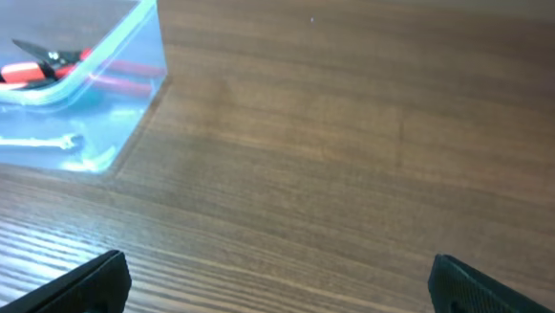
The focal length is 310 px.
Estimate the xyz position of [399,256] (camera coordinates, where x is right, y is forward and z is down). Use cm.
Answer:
(9.3, 23.5, 7.6)

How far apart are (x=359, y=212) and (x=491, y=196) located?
124mm

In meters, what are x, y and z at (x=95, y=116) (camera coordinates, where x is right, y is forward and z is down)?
(-0.154, 0.261, -0.034)

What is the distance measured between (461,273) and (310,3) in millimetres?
527

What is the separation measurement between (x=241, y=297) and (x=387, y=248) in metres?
0.12

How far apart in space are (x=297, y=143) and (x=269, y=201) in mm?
73

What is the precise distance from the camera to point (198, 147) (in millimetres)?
300

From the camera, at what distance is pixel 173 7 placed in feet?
1.62

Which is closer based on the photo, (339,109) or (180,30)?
(339,109)

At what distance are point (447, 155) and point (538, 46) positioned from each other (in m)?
0.31

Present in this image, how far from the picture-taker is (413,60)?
0.41m

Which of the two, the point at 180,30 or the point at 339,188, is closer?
the point at 339,188

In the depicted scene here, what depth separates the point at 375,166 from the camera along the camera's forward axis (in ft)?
0.96

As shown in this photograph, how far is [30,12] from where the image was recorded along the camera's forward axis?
345 millimetres

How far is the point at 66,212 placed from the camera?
0.822ft

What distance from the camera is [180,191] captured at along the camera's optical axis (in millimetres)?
266

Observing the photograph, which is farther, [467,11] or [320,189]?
[467,11]

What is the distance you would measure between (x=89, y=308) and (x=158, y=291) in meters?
0.15

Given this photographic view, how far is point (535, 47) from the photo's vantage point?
1.472 ft

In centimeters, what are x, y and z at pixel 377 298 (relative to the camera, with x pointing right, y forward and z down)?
(7.0, 21.5, 9.8)

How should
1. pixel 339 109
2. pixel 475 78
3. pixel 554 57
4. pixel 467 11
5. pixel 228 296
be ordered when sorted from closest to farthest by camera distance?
pixel 228 296, pixel 339 109, pixel 475 78, pixel 554 57, pixel 467 11

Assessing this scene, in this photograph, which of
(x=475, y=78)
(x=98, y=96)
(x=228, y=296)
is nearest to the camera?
(x=228, y=296)

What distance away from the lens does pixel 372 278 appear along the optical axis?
0.22 metres
